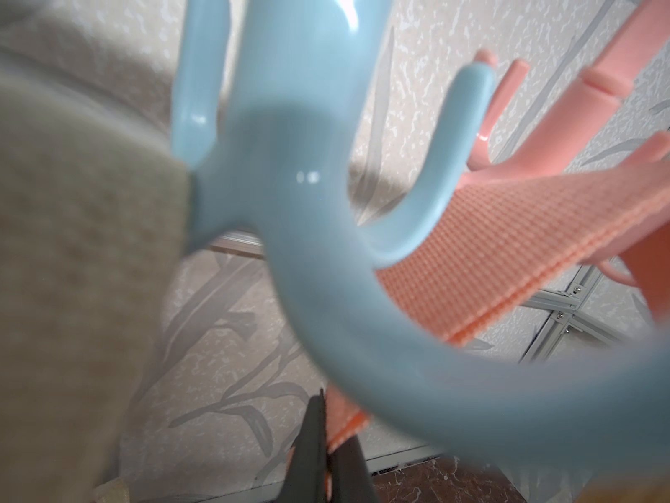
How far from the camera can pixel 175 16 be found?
7.90 inches

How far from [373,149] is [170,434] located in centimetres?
40.1

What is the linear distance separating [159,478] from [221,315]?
233 mm

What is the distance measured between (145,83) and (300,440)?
0.251 m

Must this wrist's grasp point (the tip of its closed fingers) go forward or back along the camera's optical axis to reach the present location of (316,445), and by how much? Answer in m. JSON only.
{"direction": "back", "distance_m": 0.025}

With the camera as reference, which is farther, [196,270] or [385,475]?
[385,475]

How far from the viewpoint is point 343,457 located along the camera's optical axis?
67 millimetres

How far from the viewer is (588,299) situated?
638mm

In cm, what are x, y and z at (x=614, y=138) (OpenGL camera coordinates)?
(48.9, 18.6, -50.3)

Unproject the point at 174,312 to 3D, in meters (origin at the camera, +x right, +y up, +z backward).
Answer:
(-0.165, -0.059, -0.286)

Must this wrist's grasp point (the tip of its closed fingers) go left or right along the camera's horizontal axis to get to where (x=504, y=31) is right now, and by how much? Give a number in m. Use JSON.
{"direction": "right", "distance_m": 0.196}

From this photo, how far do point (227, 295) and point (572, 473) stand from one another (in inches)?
11.77

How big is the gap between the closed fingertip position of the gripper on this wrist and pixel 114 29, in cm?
26.2

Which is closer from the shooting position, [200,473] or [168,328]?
[168,328]

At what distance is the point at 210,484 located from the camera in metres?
0.401

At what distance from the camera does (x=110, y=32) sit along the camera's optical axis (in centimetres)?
18.9

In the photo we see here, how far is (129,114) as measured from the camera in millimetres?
210

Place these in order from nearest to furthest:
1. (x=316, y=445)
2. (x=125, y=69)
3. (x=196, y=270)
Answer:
(x=316, y=445), (x=125, y=69), (x=196, y=270)

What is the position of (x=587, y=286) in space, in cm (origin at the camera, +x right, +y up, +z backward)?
(55.4, -7.3, -63.2)

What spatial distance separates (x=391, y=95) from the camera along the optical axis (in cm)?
29.8

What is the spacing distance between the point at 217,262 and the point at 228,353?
0.116 m

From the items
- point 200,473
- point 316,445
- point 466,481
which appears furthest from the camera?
point 466,481

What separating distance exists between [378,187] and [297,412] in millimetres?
332

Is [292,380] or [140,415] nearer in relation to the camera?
[140,415]

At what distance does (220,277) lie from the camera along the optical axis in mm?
293

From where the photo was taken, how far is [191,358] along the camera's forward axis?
0.315 meters

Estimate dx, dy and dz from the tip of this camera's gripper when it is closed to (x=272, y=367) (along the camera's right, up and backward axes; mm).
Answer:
(-82, -95, -279)
